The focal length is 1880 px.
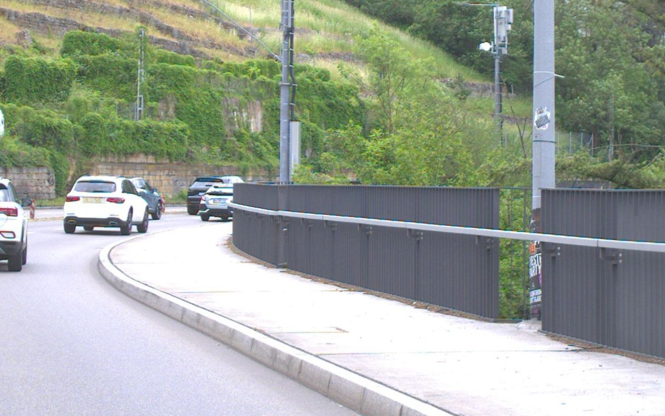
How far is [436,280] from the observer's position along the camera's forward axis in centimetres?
2089

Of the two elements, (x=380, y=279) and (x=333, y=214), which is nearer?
(x=380, y=279)

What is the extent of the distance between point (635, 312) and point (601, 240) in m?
0.68

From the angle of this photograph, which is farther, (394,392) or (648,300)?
(648,300)

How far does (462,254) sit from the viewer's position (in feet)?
65.1

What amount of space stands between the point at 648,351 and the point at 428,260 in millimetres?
6591

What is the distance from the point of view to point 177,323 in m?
19.8

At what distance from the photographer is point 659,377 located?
13.2m

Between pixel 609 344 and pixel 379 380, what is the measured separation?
331 cm

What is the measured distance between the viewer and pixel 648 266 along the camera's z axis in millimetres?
14905

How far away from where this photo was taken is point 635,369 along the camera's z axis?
13.8 metres

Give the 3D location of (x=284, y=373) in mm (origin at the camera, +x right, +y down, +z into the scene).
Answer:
(-386, 1318, 15040)

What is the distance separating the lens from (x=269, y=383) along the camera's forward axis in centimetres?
1437

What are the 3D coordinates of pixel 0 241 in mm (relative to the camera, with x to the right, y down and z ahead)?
(-5300, 543, 29825)

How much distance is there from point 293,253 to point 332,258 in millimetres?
3576

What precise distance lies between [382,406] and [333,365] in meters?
1.86

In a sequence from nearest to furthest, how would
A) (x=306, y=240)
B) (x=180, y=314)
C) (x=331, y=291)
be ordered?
1. (x=180, y=314)
2. (x=331, y=291)
3. (x=306, y=240)

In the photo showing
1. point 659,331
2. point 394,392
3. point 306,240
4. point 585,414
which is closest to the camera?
point 585,414

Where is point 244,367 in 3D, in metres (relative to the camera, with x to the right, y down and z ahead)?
(-0.72, 1.31, 15.47)

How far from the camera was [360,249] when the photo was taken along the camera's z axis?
963 inches

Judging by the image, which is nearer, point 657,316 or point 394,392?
point 394,392

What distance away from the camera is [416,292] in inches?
854

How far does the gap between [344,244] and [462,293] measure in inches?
225
